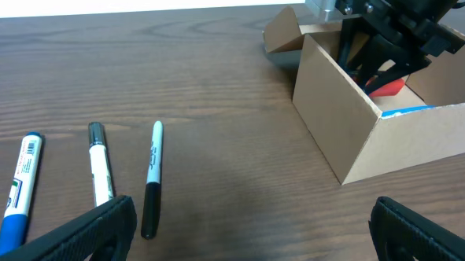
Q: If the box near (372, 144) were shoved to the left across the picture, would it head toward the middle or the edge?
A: the middle
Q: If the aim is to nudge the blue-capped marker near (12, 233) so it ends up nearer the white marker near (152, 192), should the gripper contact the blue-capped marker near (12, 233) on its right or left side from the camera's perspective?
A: left
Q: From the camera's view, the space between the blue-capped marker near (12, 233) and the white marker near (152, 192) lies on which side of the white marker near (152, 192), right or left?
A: left
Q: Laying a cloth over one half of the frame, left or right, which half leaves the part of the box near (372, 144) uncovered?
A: left
